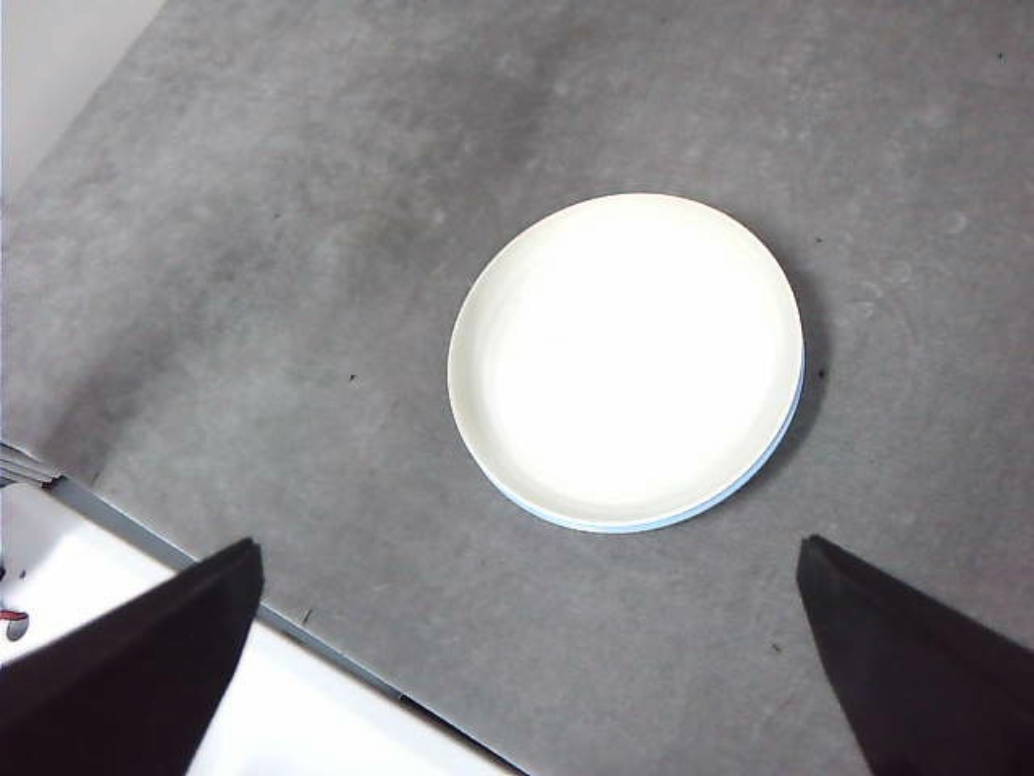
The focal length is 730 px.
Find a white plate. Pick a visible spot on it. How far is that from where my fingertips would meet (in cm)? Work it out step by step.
Where the fingertips would meet: pixel (535, 561), depth ≈ 12.3 cm
White plate: pixel (626, 361), depth ≈ 43.7 cm
Ahead = object depth - fingertip depth = 43.7 - 12.3 = 31.4 cm
Right of the fingertips ≈ 5.7 cm
Down from the fingertips ≈ -4.4 cm
Distance = √(ahead² + right² + down²) = √(31.4² + 5.7² + (-4.4)²) = 32.2 cm
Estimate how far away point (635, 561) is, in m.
0.394
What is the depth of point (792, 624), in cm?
35.8
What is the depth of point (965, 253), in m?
0.405
